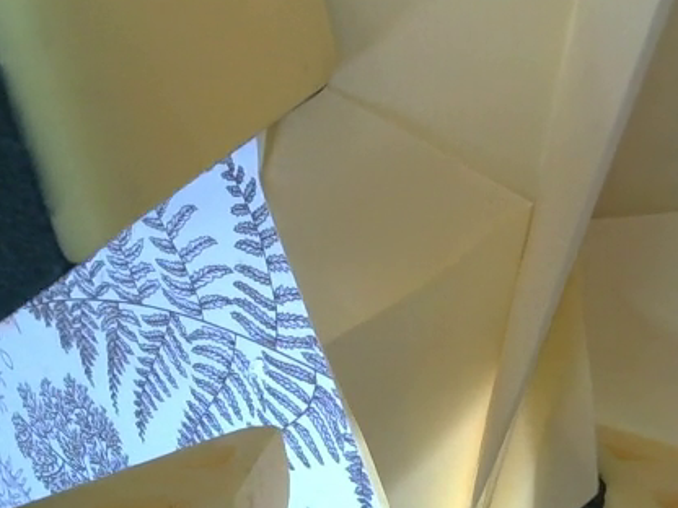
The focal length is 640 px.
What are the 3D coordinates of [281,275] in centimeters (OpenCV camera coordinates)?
(-1.2, 0.5, 14.4)

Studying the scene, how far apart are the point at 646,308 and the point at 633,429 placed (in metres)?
0.021

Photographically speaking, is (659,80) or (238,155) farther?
(238,155)

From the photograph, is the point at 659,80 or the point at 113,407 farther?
the point at 113,407

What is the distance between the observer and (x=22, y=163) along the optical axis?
1.96 inches

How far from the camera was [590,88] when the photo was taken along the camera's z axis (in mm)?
91

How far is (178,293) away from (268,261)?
35 millimetres

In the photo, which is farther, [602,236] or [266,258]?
[266,258]

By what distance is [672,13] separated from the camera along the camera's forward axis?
3.26 inches

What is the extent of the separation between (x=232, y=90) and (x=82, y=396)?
0.571 ft

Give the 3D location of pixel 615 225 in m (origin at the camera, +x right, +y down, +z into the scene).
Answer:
(0.043, -0.004, 0.095)

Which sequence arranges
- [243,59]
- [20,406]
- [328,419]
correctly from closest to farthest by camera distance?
[243,59] < [328,419] < [20,406]

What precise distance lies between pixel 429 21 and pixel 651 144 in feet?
0.140

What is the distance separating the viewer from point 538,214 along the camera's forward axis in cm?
10.0

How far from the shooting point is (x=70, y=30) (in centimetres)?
4.9

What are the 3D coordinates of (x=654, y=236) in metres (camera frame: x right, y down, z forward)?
(0.048, -0.002, 0.092)

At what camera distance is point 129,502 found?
2.93 inches

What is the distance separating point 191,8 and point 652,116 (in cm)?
6.7

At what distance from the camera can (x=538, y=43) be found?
96mm

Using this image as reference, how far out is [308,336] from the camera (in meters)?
0.143

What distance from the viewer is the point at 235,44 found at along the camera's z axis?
64 millimetres

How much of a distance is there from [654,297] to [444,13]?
0.190 ft

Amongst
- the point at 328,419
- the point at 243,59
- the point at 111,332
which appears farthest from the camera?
the point at 111,332
